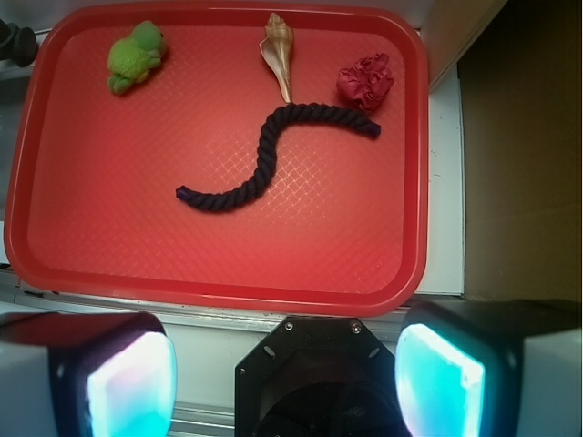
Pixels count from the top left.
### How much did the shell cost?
Can't tell from the photo

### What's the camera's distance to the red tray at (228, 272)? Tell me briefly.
The depth is 28.3 centimetres.

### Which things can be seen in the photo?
A red tray holding a green toy, a shell, a crumpled reddish-pink ball and a dark twisted rope, with gripper parts at the bottom edge.

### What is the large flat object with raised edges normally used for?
Carrying or holding items

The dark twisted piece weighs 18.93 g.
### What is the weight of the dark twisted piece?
18.93 g

